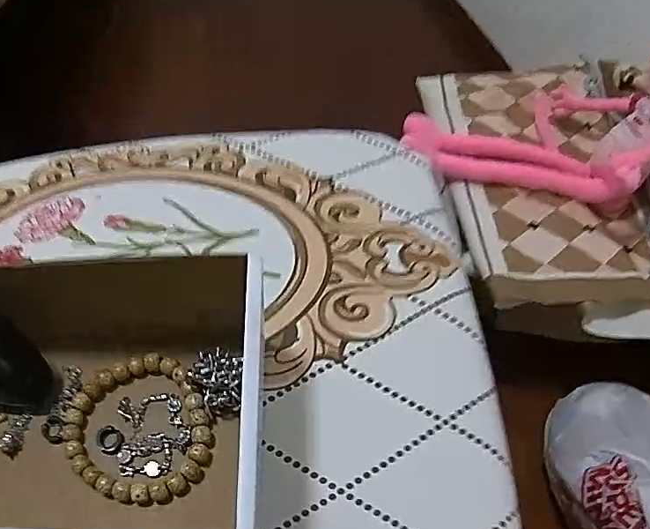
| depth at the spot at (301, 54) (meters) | 1.34 |
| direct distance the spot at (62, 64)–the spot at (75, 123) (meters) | 0.34 |
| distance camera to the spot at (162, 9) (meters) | 1.54 |
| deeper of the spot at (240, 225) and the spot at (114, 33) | spot at (114, 33) |
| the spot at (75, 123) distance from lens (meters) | 1.13 |
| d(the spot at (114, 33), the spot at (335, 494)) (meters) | 1.58 |
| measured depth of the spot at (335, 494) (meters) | 0.23 |
